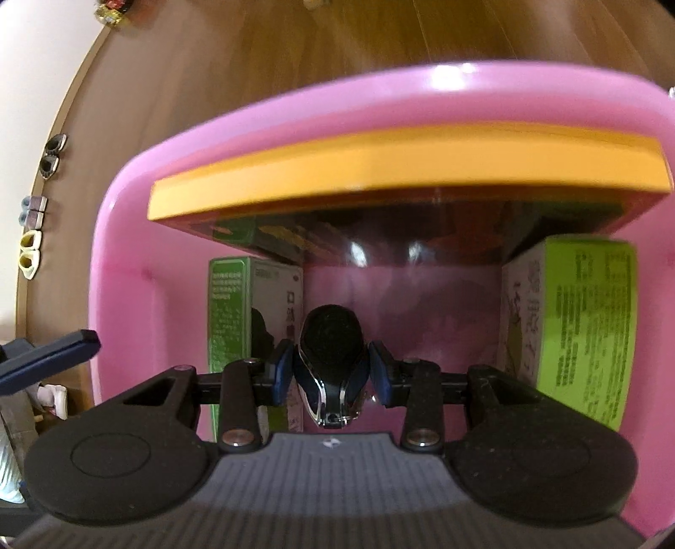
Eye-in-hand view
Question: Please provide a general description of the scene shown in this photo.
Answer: A black gripper holds a small black and silver object above a pink plastic bin. The bin contains green-and-white boxes and a large box with an orange edge. The bin rests on a brown wood-look floor, and several shoes are visible near the wall on the left.

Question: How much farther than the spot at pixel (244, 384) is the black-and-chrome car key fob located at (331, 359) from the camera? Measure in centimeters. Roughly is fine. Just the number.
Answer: 5

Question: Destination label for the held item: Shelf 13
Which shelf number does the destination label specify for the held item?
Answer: The destination label specifies shelf 13.

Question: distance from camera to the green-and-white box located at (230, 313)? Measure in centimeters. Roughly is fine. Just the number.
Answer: 16

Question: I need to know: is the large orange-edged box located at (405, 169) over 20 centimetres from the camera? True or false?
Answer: false

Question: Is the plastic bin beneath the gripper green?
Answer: No, the plastic bin is pink.

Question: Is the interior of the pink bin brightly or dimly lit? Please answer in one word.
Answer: Dimly

